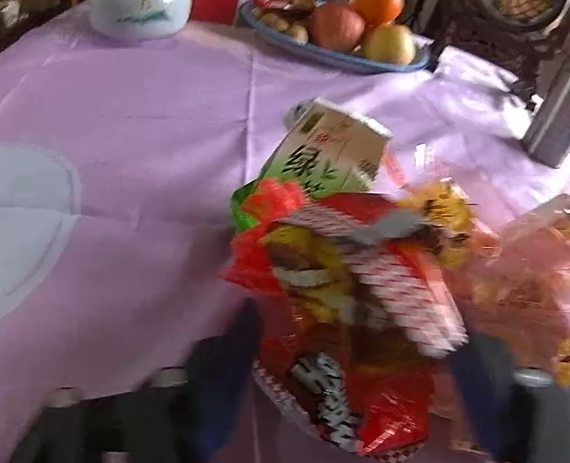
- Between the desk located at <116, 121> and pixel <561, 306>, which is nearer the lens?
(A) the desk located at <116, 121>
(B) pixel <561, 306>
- (B) pixel <561, 306>
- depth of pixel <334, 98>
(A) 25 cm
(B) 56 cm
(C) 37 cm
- (C) 37 cm
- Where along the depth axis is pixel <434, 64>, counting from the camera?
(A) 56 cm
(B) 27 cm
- (A) 56 cm
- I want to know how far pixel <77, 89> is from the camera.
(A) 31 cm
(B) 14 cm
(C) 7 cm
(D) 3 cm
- (A) 31 cm
